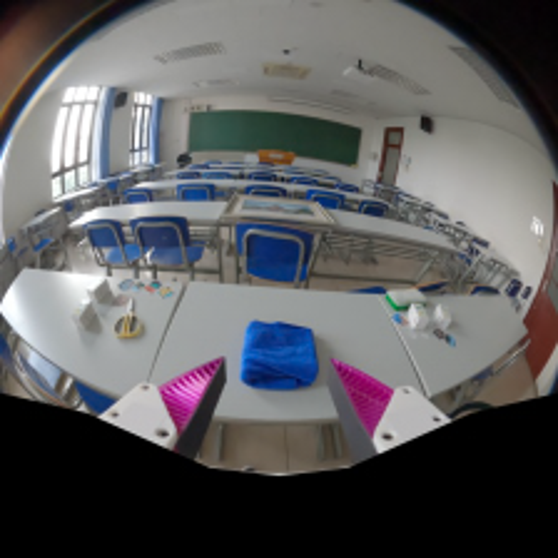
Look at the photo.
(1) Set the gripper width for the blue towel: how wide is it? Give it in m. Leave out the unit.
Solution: 0.14
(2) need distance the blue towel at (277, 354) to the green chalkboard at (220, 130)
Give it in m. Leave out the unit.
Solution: 7.19
